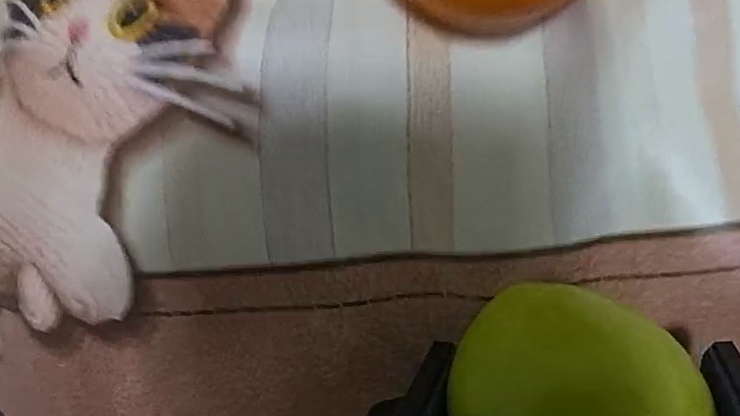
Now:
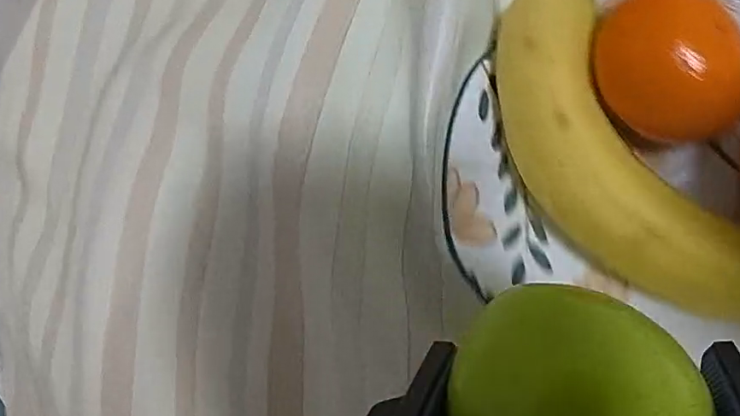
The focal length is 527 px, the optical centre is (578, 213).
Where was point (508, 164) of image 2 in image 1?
out of view
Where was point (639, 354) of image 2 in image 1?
moved
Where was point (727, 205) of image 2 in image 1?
out of view
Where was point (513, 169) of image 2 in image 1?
out of view
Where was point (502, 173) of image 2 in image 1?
out of view
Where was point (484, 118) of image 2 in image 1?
out of view
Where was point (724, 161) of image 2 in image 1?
out of view
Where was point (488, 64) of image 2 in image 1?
out of view
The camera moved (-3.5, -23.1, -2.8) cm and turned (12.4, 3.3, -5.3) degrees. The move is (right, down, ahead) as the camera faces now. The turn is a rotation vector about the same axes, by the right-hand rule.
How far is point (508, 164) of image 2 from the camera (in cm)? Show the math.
In image 1: out of view, so can't triangulate
Estimated depth ≈ 18.8 cm
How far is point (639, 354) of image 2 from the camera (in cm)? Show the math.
In image 1: it moved, so can't triangulate
Estimated depth ≈ 9.2 cm
